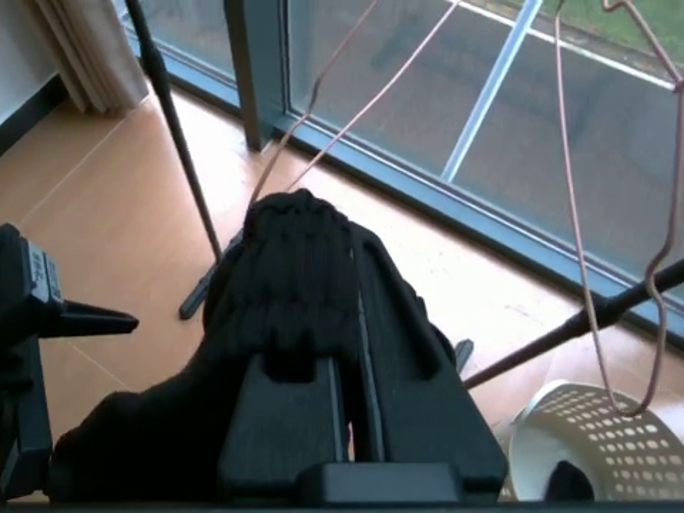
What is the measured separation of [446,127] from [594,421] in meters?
0.810

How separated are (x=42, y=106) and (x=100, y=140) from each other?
0.240 metres

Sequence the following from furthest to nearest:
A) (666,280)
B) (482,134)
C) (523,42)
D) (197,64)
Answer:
(197,64)
(482,134)
(523,42)
(666,280)

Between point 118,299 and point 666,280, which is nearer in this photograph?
point 666,280

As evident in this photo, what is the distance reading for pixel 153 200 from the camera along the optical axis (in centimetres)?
147.2

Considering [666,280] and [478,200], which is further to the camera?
[478,200]

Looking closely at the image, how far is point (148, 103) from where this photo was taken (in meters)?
1.610

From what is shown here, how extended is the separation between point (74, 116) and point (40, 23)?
372mm

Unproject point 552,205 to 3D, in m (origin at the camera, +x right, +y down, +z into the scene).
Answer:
(0.560, -0.136, 1.302)

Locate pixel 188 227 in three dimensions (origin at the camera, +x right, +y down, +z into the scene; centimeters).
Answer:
(-49.1, -9.4, 144.6)

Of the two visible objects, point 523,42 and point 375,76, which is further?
point 375,76

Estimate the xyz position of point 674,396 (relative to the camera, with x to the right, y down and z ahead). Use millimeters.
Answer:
(892, 379, 1335)

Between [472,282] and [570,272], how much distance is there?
26.3 cm

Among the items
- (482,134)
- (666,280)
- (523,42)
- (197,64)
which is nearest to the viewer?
(666,280)

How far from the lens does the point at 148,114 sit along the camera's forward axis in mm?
1591

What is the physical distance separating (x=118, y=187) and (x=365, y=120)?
0.835 m

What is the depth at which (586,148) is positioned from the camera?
110.2cm

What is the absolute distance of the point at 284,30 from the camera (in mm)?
1272

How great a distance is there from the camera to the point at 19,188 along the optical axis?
4.759 feet

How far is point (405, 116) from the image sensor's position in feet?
4.287

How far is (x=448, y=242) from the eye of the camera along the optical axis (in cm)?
145.5

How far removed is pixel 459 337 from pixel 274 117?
887 mm

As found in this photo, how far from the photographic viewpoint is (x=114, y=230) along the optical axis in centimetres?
142.4
